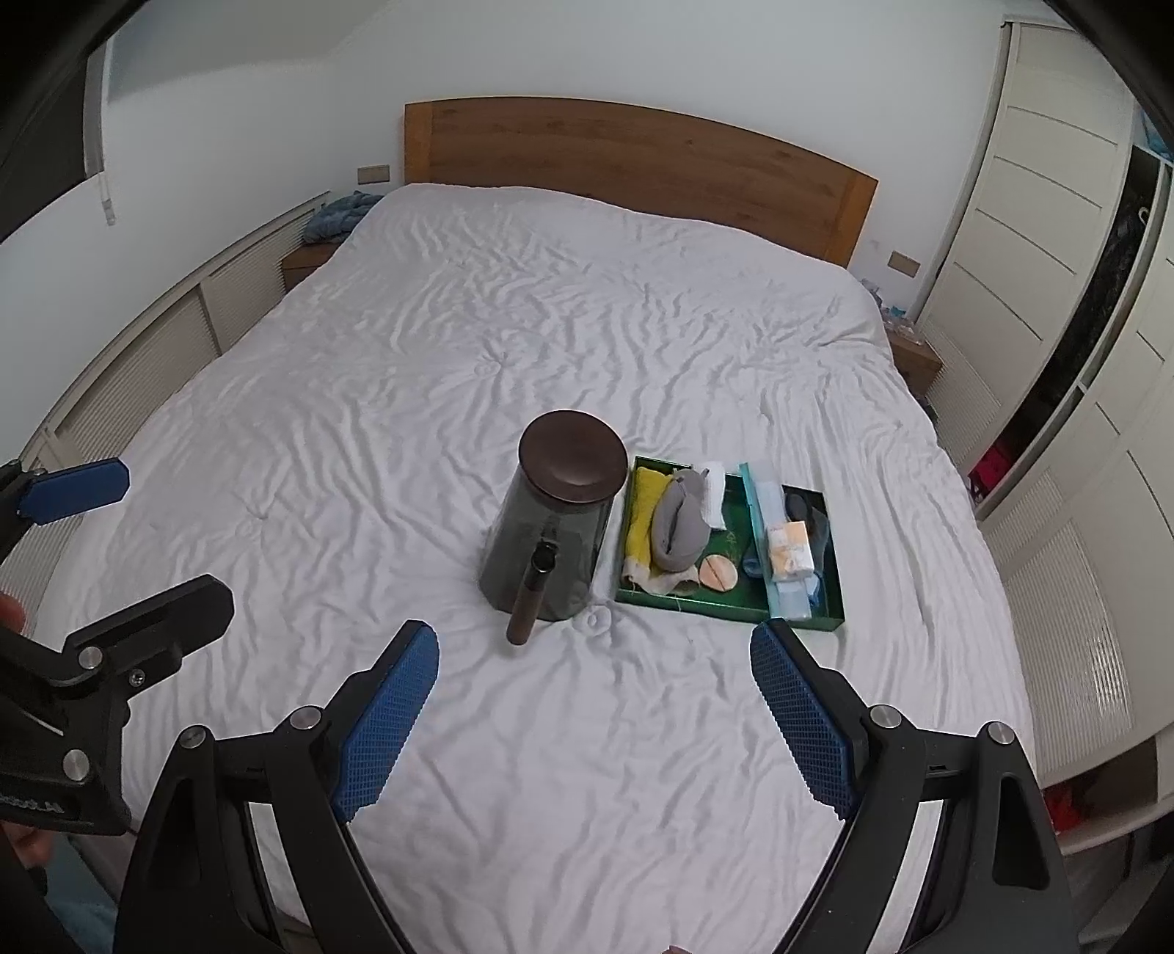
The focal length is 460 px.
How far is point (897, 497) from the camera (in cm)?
73.3
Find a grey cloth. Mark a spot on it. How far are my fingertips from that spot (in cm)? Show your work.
Where the fingertips would meet: at (600, 622), depth: about 12.9 cm
Grey cloth: at (679, 534), depth: about 57.5 cm
Ahead = object depth - fingertip depth = 57.5 - 12.9 = 44.6 cm
Right of the fingertips: about 10.4 cm
Down from the fingertips: about 1.1 cm
Total distance = sqrt(ahead^2 + right^2 + down^2) = sqrt(44.6^2 + 10.4^2 + 1.1^2) = 45.8 cm
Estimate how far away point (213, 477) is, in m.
0.561
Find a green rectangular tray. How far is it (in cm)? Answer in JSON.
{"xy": [743, 604], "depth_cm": 56.7}
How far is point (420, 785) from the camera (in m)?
0.382
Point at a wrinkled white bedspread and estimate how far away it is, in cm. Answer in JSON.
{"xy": [601, 787], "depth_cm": 40.9}
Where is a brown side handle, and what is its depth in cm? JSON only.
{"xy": [527, 604], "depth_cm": 41.8}
